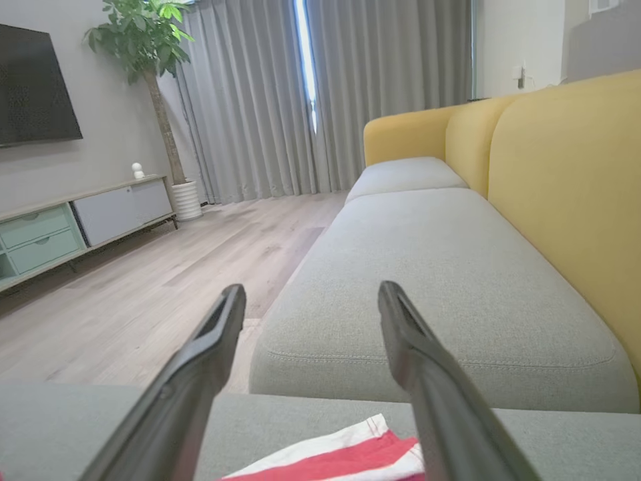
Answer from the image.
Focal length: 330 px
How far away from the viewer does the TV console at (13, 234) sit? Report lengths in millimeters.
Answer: 1664 millimeters.
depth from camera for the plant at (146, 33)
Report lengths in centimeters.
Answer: Roughly 263.6 centimeters.
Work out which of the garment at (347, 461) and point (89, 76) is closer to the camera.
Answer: The garment at (347, 461) is nearer.
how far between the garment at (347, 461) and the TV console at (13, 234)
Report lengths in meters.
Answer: About 2.184 meters, straight-line.
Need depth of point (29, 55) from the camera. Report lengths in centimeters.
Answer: That's 204.5 centimeters.
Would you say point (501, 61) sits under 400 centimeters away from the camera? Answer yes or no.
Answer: Yes.
